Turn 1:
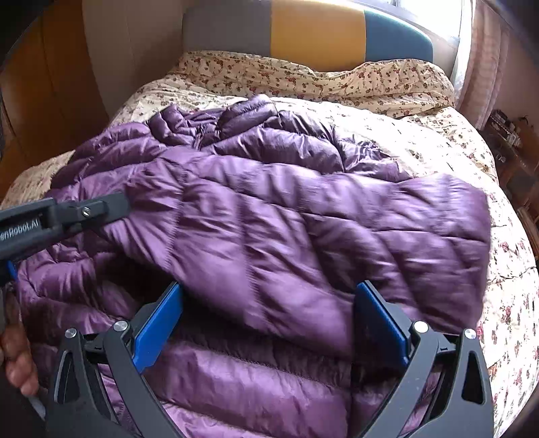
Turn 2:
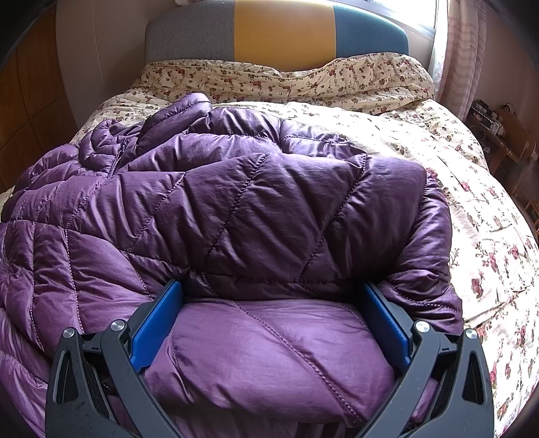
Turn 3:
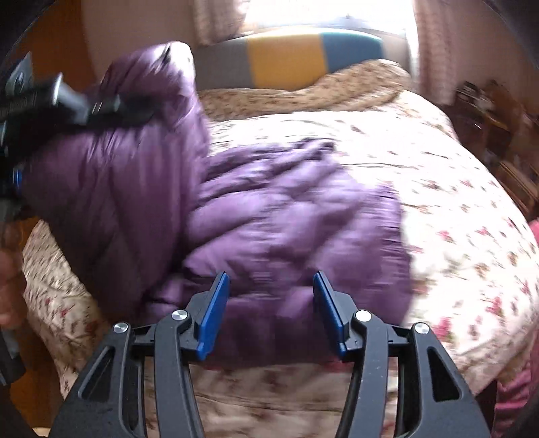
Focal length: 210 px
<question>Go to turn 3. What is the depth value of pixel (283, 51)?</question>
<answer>30.0 in</answer>
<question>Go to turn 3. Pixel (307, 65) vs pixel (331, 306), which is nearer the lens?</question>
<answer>pixel (331, 306)</answer>
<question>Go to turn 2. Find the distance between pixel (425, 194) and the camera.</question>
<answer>3.9 in</answer>
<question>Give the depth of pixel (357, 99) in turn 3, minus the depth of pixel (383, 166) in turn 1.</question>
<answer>25.7 in</answer>
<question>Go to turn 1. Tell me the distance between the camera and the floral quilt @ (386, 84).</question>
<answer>23.1 in</answer>
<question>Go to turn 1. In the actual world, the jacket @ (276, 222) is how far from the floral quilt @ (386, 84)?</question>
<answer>34.4 in</answer>
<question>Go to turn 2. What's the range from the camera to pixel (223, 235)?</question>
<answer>3.8 in</answer>
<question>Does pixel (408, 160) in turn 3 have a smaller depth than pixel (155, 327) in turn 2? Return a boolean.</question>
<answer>false</answer>
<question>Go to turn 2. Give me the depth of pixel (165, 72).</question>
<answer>21.4 in</answer>
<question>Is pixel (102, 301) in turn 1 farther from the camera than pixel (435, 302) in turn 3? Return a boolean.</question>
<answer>false</answer>
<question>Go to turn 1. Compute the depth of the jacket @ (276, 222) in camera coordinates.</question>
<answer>4.7 in</answer>
